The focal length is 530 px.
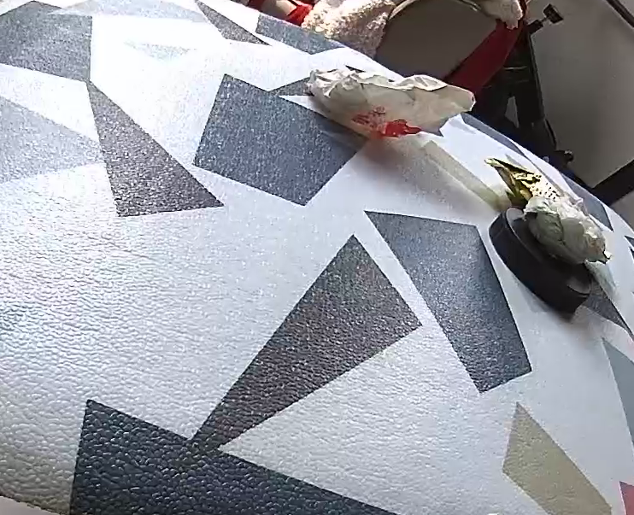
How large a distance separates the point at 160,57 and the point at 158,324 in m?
0.25

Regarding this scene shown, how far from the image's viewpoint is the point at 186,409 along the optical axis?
0.16 meters

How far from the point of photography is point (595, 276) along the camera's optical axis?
1.502 feet

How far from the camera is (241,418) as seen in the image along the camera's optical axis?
0.17 m

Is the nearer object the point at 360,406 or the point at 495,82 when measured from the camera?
the point at 360,406

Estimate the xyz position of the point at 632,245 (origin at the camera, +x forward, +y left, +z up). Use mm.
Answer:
(660, -450, 41)

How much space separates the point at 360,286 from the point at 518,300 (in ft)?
0.45

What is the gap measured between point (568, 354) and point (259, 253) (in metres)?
0.22

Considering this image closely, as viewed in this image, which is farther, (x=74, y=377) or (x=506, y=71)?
(x=506, y=71)

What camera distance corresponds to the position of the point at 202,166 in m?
0.27

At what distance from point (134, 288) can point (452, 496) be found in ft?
0.48

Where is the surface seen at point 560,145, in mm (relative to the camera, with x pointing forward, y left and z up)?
(1451, -727, 369)

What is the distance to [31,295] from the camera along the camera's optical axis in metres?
0.17

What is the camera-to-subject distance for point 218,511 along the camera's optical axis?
0.475 ft

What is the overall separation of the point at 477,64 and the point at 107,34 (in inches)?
36.37

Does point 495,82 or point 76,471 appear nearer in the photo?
point 76,471

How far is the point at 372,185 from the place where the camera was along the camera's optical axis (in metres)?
0.34

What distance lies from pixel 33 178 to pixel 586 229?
0.34m

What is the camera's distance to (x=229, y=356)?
0.19m

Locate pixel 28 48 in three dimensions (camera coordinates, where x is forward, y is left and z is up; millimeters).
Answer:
(296, 184, 152)

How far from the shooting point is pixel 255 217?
0.840 ft

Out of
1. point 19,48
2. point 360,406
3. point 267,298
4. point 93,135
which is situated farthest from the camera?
point 19,48

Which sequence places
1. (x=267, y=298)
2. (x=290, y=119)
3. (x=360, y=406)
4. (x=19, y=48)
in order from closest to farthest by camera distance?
(x=360, y=406), (x=267, y=298), (x=19, y=48), (x=290, y=119)
